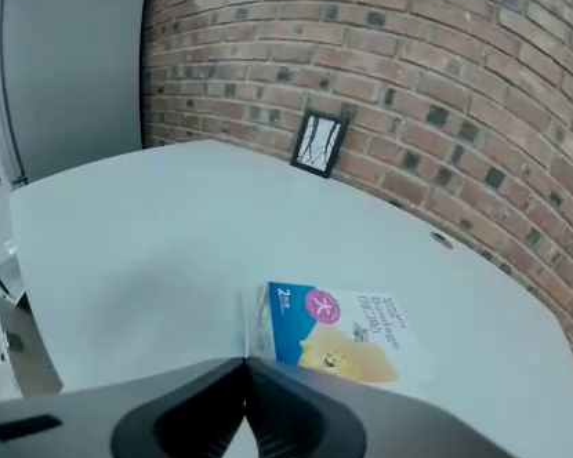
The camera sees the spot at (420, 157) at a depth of 46 centimetres.
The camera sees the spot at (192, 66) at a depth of 61 centimetres.
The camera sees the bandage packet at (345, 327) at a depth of 18 centimetres.
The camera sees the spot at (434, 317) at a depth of 22 centimetres.
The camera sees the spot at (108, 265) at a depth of 17 centimetres.
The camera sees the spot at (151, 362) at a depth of 11 centimetres.
